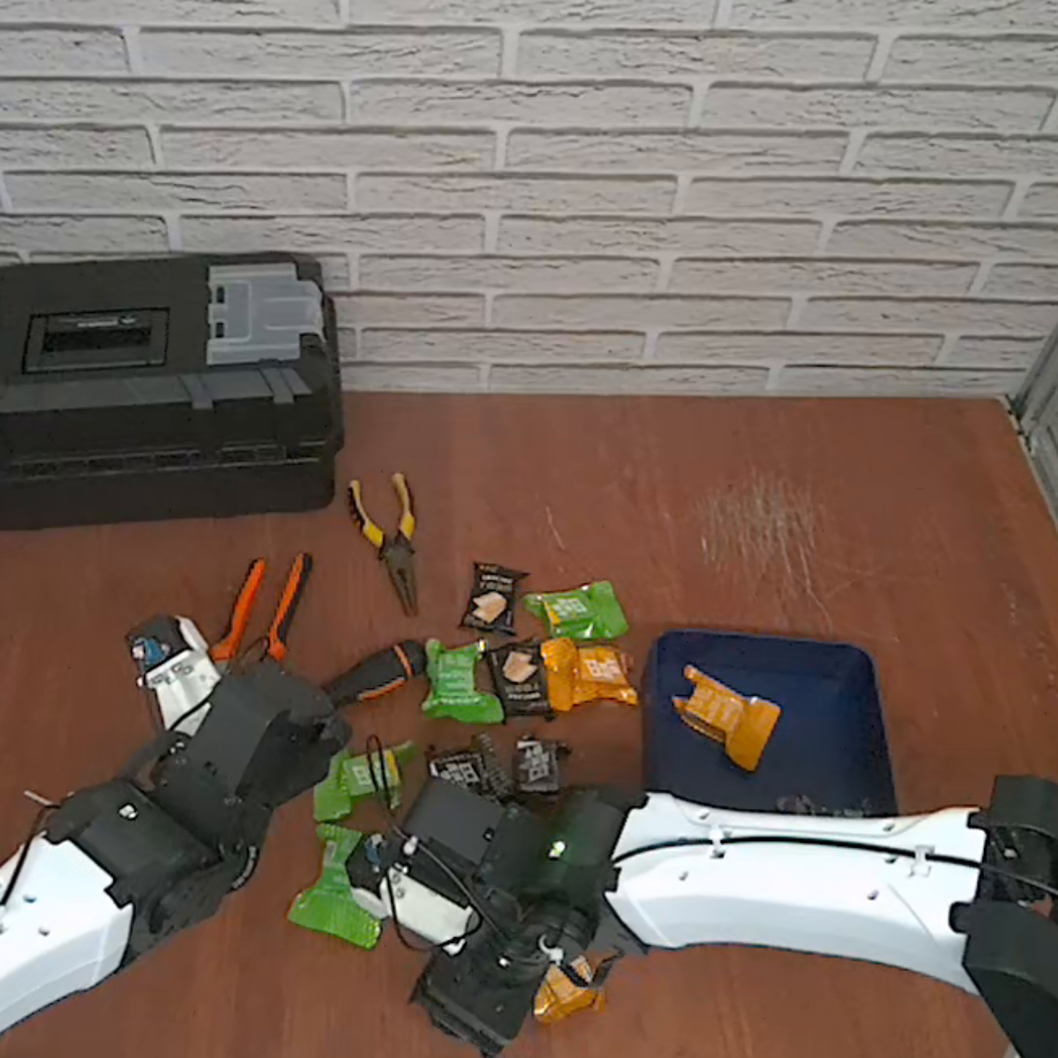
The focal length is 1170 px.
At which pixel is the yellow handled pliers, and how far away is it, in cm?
(409, 517), 111.5 cm
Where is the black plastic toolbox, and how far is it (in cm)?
(70, 391), 98.9 cm
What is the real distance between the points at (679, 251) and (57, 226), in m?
0.597
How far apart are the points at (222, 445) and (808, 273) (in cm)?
60.0
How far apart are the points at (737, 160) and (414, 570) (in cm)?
47.4
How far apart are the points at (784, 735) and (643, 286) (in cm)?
45.9
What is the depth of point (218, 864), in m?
0.610
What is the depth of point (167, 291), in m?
1.076
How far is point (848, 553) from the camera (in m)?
1.113
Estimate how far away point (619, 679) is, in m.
1.000
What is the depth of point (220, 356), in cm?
101.7
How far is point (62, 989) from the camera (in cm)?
54.9
